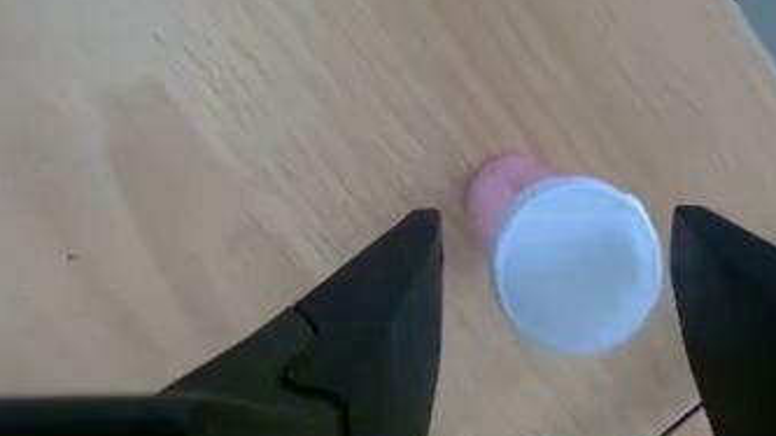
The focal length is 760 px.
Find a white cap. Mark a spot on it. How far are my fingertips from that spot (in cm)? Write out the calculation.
Where the fingertips would meet: at (570, 236), depth ≈ 10.9 cm
White cap: at (579, 257), depth ≈ 11.6 cm
Ahead = object depth - fingertip depth = 11.6 - 10.9 = 0.7 cm
Right of the fingertips ≈ 0.2 cm
Down from the fingertips ≈ 0.5 cm
Straight-line distance = sqrt(ahead^2 + right^2 + down^2) = sqrt(0.7^2 + 0.2^2 + 0.5^2) = 0.9 cm
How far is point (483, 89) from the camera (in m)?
0.175
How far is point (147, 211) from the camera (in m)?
0.163
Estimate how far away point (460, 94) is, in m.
0.174
